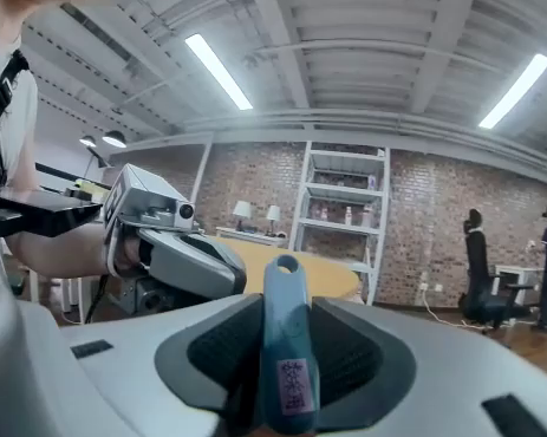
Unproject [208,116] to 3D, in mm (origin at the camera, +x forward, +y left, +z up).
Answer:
(2729, 1154, 1733)

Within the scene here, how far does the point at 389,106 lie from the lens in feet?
6.51

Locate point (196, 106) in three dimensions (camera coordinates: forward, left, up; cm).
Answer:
(247.1, 127.5, 176.4)

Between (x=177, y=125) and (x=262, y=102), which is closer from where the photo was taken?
(x=262, y=102)

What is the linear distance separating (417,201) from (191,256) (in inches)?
106.54

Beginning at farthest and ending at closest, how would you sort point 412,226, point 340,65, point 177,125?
point 177,125
point 412,226
point 340,65

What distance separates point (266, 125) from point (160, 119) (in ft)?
8.58

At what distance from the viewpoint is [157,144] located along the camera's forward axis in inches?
145.68

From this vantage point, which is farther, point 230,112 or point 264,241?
point 230,112

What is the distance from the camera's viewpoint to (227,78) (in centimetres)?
154.6

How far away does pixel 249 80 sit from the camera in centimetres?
212.1

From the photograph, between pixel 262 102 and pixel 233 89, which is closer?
pixel 233 89

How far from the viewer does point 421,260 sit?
6.063ft

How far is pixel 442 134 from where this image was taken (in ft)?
5.39

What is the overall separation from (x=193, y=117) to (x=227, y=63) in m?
1.67

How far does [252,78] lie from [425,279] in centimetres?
360.3

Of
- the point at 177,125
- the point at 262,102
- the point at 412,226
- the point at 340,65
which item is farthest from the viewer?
the point at 177,125

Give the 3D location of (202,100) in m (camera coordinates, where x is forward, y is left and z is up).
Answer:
(2.519, 1.214, 1.909)

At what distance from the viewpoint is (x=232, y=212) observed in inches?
113.66

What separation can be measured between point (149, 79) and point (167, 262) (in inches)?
143.08

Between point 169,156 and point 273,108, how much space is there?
254.6 cm

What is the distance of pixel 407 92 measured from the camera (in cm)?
162.4

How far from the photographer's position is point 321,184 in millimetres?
1906
